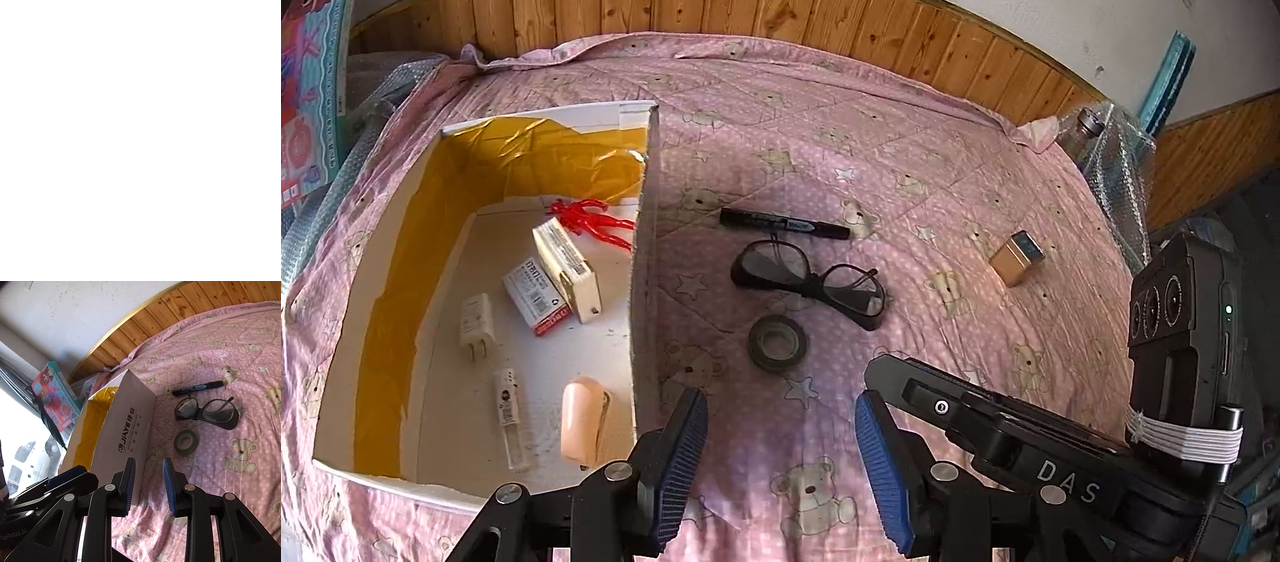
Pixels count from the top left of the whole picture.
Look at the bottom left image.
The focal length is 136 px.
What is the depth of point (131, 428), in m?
0.286
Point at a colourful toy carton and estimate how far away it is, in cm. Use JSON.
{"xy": [56, 395], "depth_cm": 78.5}
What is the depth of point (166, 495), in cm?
22.0
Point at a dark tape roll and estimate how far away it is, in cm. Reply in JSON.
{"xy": [186, 441], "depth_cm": 24.8}
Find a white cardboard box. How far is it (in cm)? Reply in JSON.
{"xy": [131, 421], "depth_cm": 29.0}
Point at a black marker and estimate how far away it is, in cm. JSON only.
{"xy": [198, 388], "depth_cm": 28.8}
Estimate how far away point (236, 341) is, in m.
0.275
